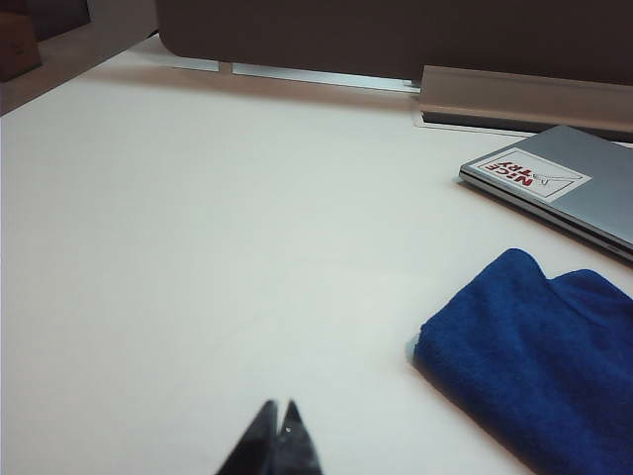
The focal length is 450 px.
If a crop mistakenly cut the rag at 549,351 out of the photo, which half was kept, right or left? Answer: Left.
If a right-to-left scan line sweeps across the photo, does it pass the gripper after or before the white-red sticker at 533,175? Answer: After.
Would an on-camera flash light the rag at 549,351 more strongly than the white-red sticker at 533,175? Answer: Yes.
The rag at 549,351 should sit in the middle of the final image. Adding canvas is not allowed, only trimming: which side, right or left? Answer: Left.
